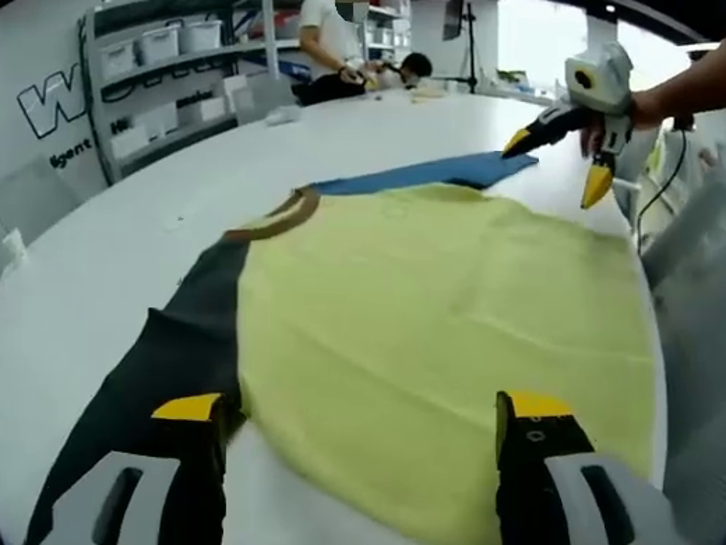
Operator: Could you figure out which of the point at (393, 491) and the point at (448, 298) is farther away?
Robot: the point at (448, 298)
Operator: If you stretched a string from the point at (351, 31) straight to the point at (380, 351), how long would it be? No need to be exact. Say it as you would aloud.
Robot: one thousand seven hundred seven millimetres
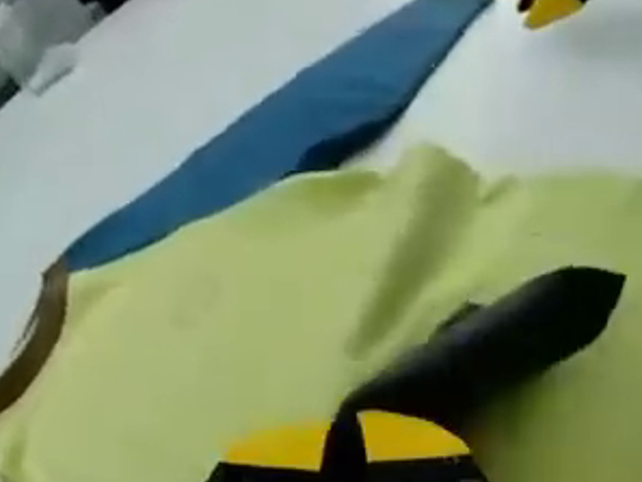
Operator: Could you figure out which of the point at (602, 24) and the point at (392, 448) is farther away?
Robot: the point at (602, 24)
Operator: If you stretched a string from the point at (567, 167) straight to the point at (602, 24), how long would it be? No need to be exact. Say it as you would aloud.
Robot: one hundred eighty-nine millimetres
